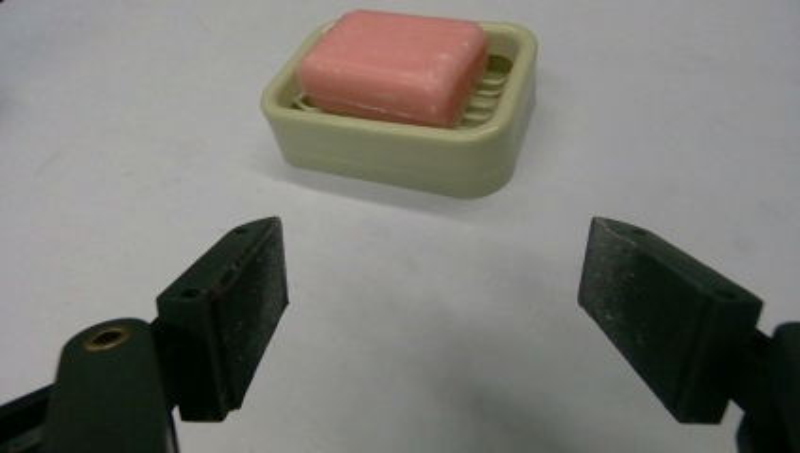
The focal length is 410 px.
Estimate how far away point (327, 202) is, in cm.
19.7
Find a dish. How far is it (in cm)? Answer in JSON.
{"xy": [406, 157], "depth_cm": 17.6}
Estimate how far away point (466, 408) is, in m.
0.136
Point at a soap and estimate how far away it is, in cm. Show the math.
Location: (397, 63)
Edge pixels: (303, 56), (480, 77)
Apparent size = √((480 − 303)² + (77 − 56)²) = 178 px
True size ≈ 8.0 cm
Distance = focal length × true size ÷ apparent size = 410 × 8.0 ÷ 178 = 18.4 cm
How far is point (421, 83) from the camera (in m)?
0.167
